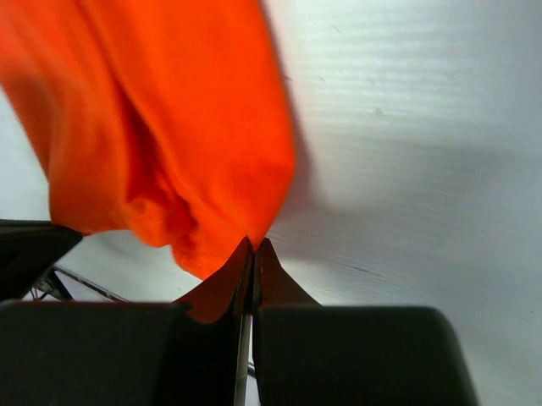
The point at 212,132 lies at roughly 5.8 inches from the camera.
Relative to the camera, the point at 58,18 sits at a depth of 6.1 inches.
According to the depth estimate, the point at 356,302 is 7.0 inches from the camera.
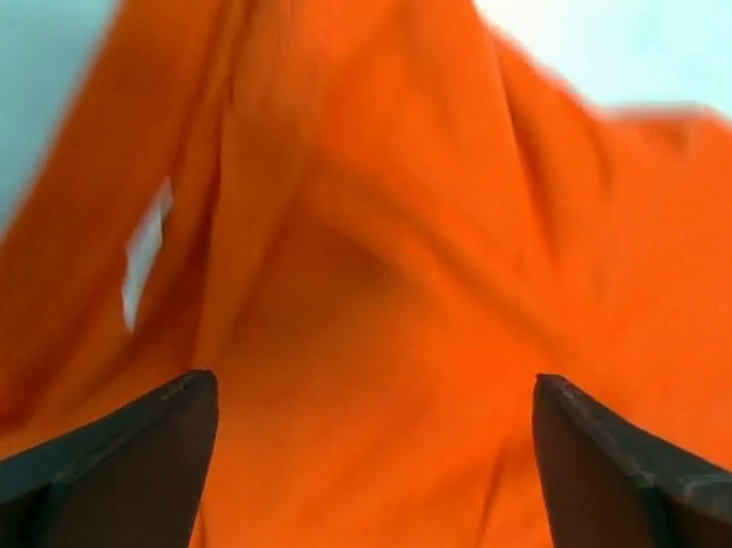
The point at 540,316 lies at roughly 9.3 inches from the camera.
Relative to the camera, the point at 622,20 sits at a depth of 7.6 inches.
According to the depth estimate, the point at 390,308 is 8.6 inches from the camera.
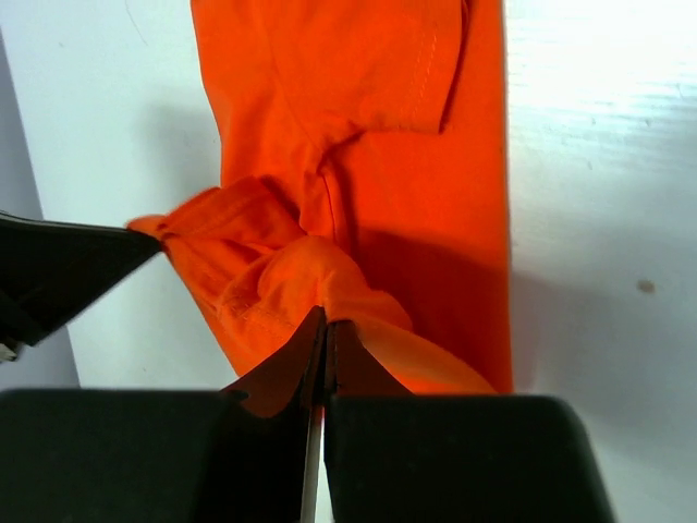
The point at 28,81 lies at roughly 19.9 inches from the camera.
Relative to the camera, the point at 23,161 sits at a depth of 23.7 inches.
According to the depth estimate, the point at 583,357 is 7.7 inches from the camera.
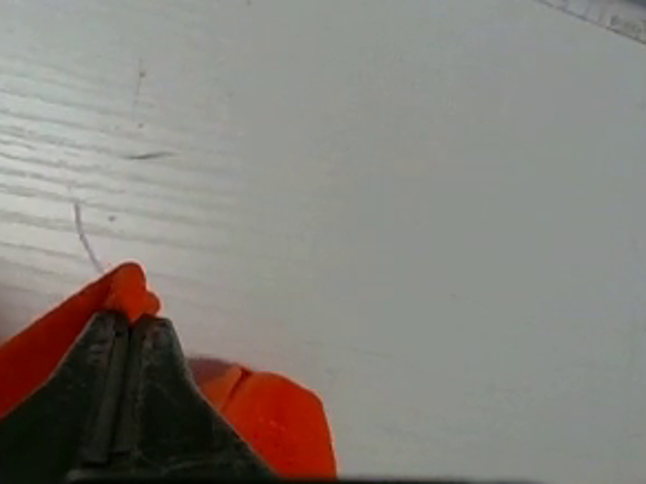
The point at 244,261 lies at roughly 9.8 inches from the camera.
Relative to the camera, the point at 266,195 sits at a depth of 9.9 inches.
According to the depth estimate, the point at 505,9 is 11.6 inches from the camera.
